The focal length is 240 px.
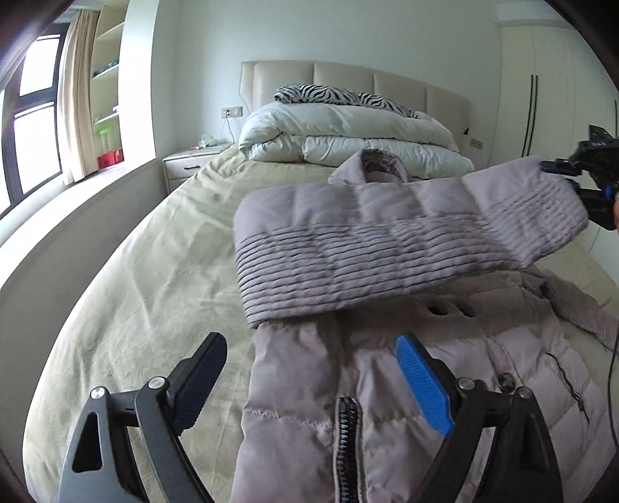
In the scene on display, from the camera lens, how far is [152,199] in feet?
4.223

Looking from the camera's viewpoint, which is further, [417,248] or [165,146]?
[165,146]

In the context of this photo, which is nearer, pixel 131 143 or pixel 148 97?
pixel 148 97

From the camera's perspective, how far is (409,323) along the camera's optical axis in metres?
0.221

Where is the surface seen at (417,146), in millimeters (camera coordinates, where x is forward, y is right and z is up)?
(773, 421, 476)

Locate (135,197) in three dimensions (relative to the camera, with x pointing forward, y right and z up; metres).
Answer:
(1.106, -1.061, 0.425)

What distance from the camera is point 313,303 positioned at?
171 millimetres

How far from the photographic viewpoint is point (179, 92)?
1.304 metres

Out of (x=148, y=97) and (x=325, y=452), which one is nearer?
(x=325, y=452)

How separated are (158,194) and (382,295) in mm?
1713

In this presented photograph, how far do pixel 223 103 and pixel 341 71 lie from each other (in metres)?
0.923

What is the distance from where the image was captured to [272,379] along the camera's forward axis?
0.158 m

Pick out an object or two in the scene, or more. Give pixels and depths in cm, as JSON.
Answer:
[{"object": "pocket zip", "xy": [346, 445], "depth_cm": 12.3}, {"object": "folded white duvet", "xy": [348, 136], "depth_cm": 77.3}, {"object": "mauve quilted hooded coat", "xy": [461, 348], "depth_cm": 19.3}, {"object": "nightstand", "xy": [190, 163], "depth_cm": 135.2}, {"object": "zebra pillow", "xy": [337, 95], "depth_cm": 72.1}, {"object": "bed sheet", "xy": [155, 279], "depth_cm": 27.4}]

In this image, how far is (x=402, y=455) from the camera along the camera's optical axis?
11.3cm

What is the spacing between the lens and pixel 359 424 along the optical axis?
136mm

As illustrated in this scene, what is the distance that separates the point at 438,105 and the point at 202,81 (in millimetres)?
1874

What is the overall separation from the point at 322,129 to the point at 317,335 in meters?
0.799

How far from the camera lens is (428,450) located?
11.7cm
